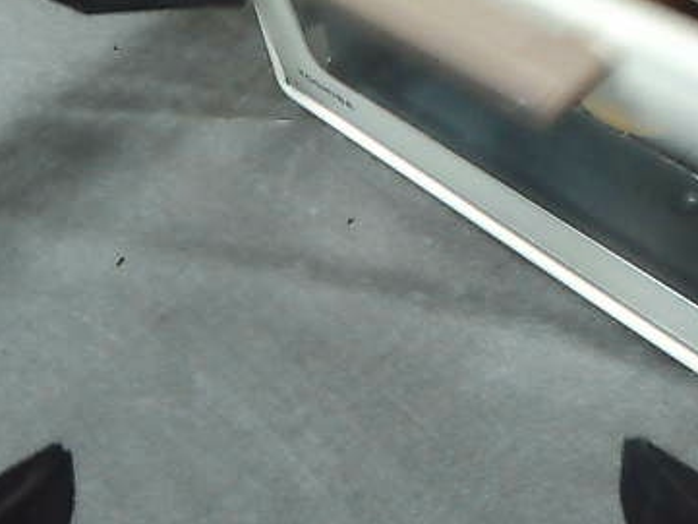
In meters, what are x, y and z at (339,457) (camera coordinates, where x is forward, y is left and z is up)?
(0.384, 0.004, -0.086)

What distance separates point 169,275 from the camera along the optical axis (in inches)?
18.00

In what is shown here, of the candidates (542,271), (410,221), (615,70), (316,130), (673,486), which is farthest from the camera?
(316,130)

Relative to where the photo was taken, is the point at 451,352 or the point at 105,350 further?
the point at 105,350

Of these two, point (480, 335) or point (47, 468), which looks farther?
point (480, 335)

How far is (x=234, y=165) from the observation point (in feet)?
1.624

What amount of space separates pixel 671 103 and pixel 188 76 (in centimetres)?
35.1

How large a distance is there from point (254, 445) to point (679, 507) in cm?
30.8

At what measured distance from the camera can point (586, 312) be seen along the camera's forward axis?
405mm

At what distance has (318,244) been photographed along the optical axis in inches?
17.86

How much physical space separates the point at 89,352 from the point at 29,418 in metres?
0.041

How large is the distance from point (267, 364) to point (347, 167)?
0.126m

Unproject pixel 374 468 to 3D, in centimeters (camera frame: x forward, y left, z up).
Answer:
(37.9, -1.1, -9.0)

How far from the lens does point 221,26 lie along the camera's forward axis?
0.566 m

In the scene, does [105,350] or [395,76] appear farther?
[105,350]

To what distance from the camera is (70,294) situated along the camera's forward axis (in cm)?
46.0

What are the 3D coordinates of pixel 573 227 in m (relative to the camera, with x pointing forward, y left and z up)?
(0.364, -0.093, 0.015)

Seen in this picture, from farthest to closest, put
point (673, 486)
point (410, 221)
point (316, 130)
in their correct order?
point (316, 130)
point (410, 221)
point (673, 486)

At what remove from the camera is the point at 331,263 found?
44.5 cm

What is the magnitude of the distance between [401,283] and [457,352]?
0.158ft

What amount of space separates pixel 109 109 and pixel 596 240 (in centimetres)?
31.9

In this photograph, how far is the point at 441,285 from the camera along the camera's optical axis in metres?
0.427

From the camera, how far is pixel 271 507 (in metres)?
0.376
